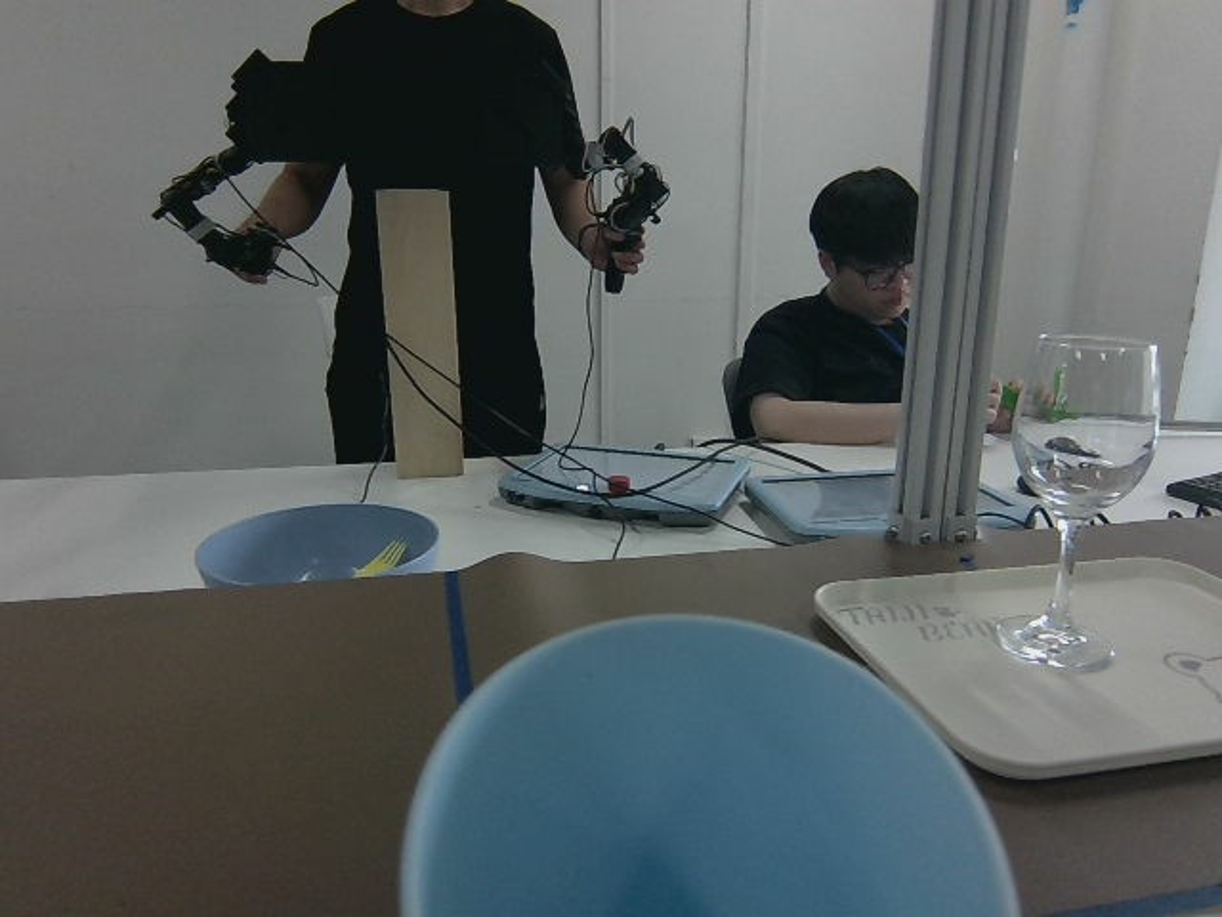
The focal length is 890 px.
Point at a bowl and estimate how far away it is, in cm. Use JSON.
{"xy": [302, 543], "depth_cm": 81.6}
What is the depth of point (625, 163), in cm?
123.7
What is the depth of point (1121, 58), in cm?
231.1
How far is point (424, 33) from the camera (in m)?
1.514
